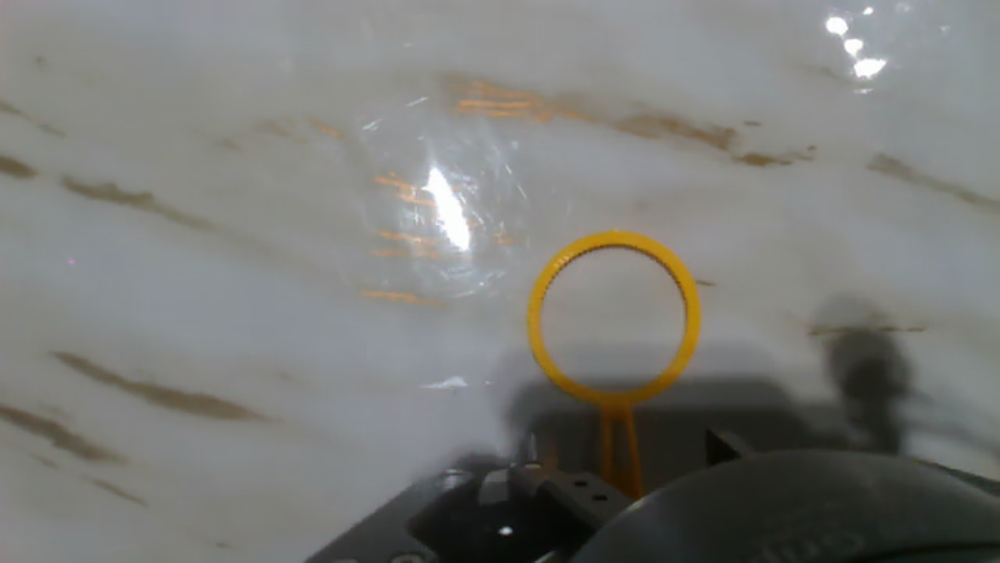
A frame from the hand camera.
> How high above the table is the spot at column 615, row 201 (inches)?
about 0.0in
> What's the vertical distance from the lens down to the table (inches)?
about 9.6in
